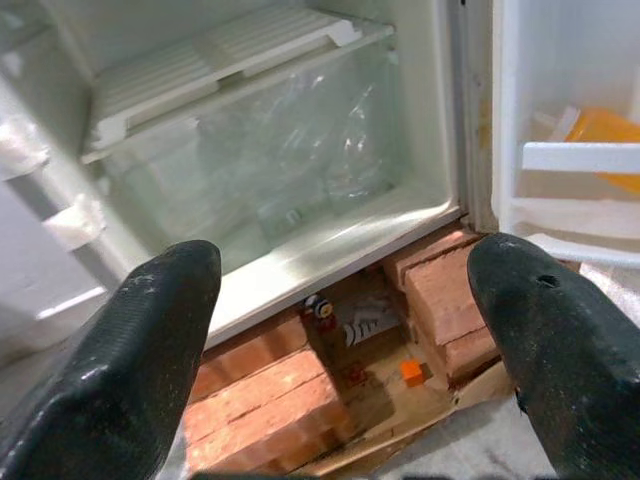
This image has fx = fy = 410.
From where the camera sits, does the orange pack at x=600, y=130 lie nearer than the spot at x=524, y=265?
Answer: nope
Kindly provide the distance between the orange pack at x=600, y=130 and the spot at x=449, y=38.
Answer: 168 millimeters
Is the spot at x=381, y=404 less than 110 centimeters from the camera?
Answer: yep
